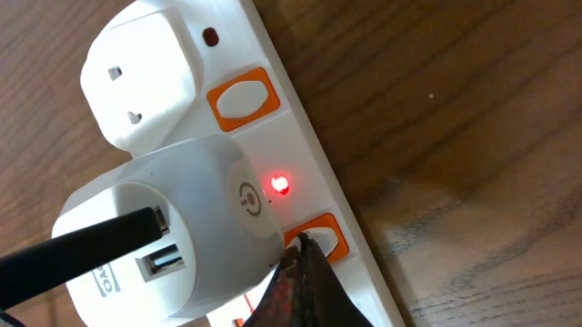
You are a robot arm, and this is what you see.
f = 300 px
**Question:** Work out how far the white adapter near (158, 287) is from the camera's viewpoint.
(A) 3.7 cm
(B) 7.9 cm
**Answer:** B

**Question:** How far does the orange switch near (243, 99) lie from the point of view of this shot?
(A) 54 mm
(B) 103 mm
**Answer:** B

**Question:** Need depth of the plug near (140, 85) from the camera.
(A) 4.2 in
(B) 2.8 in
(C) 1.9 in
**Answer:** A

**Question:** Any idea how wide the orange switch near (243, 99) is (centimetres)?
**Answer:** 1.6 cm

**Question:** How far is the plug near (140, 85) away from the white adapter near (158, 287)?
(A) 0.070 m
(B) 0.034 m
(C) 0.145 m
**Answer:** A

